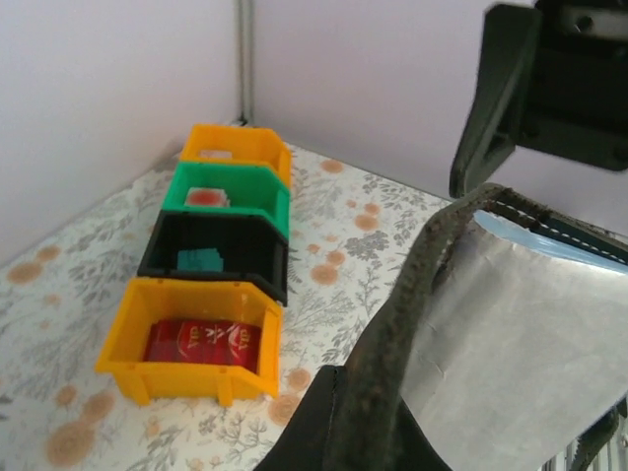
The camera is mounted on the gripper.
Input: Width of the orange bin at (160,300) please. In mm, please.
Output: 128
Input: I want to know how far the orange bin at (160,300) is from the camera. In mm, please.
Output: 510
